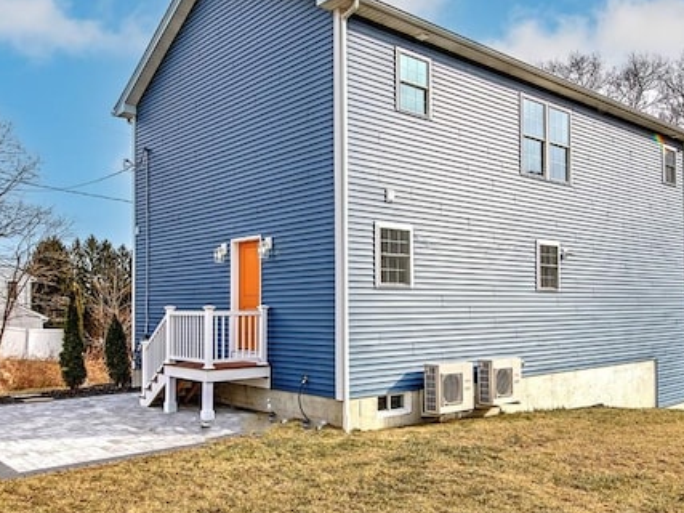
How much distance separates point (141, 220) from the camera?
12.6 m

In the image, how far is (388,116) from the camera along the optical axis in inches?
347

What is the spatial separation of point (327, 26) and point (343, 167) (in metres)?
2.01

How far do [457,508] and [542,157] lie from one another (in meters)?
8.23

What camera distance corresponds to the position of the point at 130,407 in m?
9.73

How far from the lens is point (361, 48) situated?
8511mm

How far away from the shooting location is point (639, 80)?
2518cm

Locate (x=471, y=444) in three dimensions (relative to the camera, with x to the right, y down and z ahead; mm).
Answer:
(1546, 2241, 7010)

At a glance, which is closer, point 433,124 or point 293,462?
point 293,462

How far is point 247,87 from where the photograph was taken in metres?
9.94

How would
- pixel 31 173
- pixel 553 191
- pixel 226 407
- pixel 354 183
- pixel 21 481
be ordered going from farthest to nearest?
pixel 31 173 → pixel 553 191 → pixel 226 407 → pixel 354 183 → pixel 21 481

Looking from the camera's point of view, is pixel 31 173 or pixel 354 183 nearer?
pixel 354 183

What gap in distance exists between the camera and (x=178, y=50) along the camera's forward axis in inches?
459

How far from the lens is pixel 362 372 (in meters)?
8.08

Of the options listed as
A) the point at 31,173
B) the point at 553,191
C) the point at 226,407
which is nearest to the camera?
the point at 226,407

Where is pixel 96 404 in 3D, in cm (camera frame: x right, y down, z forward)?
(-412, 250, 1012)

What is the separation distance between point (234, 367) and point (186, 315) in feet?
3.84

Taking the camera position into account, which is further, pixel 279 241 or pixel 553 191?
pixel 553 191

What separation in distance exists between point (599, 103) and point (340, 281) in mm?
7766

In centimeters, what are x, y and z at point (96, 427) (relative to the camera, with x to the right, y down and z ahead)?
(-333, 233, 817)

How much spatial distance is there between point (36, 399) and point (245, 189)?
5.48 metres

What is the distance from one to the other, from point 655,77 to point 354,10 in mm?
21082

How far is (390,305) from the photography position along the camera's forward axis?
8.55m
